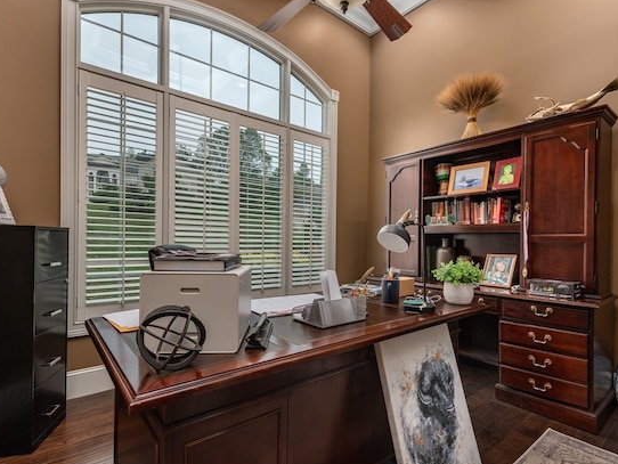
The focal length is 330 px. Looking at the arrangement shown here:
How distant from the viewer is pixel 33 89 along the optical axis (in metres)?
2.46

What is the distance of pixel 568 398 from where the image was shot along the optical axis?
7.29 feet

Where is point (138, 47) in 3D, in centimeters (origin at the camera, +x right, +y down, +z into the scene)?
(-146, -158, 293)

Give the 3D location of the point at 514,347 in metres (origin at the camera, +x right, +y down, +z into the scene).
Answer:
(1.59, 0.89, 2.52)

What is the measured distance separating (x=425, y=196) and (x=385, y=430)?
95.5 inches

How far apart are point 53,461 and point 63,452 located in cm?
8

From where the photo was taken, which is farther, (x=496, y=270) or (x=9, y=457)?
(x=496, y=270)

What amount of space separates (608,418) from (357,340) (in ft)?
7.71

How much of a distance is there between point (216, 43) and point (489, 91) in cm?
268

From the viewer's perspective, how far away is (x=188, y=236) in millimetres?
3046

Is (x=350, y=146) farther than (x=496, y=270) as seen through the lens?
Yes

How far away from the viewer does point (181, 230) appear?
9.87ft

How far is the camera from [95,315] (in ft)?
8.56

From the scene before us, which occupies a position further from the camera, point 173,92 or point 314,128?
point 314,128

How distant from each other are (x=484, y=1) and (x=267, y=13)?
2238 millimetres

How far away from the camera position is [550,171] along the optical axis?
98.8 inches

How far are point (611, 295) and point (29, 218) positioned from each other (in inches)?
168

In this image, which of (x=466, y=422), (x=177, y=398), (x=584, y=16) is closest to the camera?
(x=177, y=398)

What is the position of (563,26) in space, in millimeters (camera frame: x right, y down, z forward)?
(2217, -1778, 2940)

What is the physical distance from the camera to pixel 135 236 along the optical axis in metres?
2.79

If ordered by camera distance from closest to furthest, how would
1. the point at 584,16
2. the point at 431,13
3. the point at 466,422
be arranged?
the point at 466,422, the point at 584,16, the point at 431,13

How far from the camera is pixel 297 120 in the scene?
3981mm

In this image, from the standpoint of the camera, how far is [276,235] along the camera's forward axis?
3704 mm
